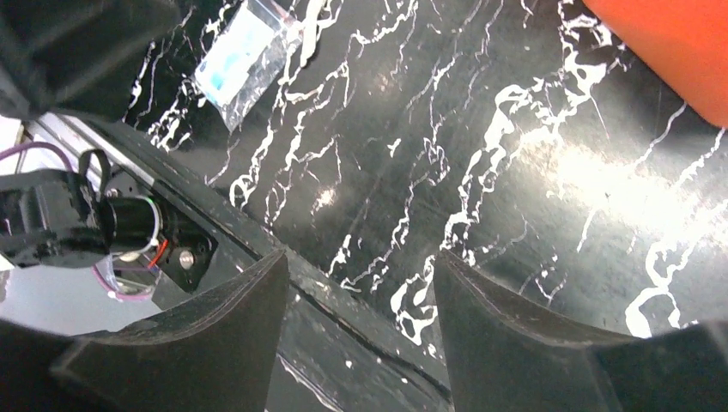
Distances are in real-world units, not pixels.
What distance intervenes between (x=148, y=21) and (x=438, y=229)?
23.2cm

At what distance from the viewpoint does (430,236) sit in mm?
304

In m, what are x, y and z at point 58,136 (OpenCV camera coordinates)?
(-0.439, -0.105, 0.528)

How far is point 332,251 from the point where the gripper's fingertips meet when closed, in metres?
0.20

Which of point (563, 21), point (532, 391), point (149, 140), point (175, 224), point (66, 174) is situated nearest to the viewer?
point (532, 391)

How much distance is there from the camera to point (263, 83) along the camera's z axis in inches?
14.73

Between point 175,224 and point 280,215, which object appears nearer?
point 280,215

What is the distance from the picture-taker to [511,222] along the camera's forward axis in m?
0.28

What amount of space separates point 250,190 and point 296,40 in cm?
15.6

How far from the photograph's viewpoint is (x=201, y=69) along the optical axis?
396 mm

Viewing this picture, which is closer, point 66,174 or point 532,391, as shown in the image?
point 532,391

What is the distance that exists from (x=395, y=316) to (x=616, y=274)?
0.17m

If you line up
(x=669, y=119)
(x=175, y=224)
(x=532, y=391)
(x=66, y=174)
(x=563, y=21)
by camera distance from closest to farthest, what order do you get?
(x=532, y=391)
(x=669, y=119)
(x=563, y=21)
(x=66, y=174)
(x=175, y=224)

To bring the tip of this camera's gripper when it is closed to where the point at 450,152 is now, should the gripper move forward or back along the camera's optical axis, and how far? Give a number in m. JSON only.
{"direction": "forward", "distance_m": 0.149}

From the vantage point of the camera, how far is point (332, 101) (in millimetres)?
344

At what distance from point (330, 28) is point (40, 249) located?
31.2cm

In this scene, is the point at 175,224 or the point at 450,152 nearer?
the point at 450,152

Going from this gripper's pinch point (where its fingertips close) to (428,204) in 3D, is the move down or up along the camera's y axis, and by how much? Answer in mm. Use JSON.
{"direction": "up", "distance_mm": 23}

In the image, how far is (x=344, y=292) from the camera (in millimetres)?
339

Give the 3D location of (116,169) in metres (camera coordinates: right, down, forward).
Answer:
(-0.315, -0.051, 0.467)

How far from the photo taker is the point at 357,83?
1.096 feet

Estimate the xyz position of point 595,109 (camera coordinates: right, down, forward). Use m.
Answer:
(0.161, -0.070, 0.257)

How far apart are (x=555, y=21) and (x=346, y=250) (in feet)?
0.80

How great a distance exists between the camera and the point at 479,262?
288 mm

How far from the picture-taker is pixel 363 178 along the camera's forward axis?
330 millimetres

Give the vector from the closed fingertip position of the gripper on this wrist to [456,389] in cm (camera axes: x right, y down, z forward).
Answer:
(3.0, 3.5, -3.7)

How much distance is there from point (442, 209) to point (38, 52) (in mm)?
256
